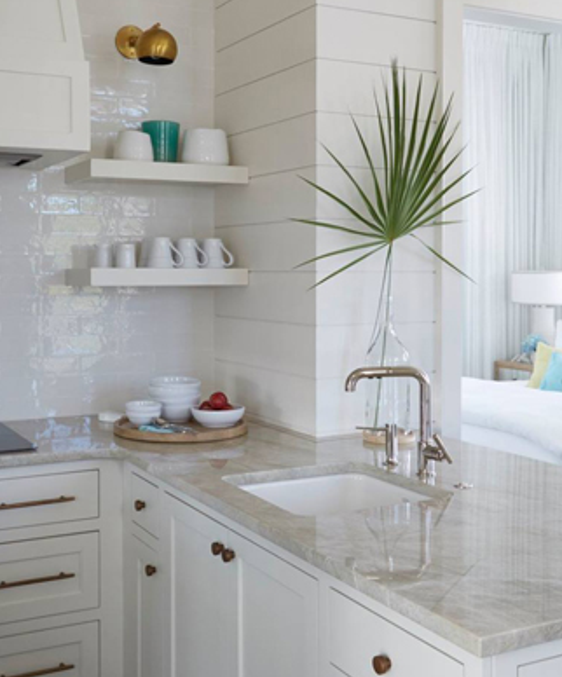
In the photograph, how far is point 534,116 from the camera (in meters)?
7.21

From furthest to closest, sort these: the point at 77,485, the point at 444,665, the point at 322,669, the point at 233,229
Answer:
1. the point at 233,229
2. the point at 77,485
3. the point at 322,669
4. the point at 444,665

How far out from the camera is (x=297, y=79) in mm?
2874

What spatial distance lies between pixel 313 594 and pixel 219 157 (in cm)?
177

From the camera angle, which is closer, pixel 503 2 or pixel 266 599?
pixel 266 599

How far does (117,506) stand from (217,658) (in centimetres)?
67

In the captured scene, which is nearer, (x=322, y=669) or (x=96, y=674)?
(x=322, y=669)

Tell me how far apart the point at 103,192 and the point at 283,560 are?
1754mm

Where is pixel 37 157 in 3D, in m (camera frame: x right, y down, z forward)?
(-0.75, -0.56, 2.82)

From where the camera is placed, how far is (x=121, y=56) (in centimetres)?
327

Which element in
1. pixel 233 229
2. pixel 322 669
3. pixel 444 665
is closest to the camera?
pixel 444 665

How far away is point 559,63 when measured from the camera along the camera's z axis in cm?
714

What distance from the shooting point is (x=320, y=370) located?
2.85m

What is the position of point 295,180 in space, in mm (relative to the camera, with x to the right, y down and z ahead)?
(44, -498, 2909)

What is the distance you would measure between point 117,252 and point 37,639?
1.22 m

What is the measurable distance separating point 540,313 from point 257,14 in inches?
174

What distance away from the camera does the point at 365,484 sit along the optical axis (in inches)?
99.4

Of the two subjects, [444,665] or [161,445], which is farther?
[161,445]

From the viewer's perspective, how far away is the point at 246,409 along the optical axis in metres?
3.28

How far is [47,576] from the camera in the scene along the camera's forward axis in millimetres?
2718

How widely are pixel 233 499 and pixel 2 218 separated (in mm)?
1468

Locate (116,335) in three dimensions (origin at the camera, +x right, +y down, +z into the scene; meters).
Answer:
(-0.60, -0.01, 3.36)

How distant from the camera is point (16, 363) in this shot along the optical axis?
3.17m
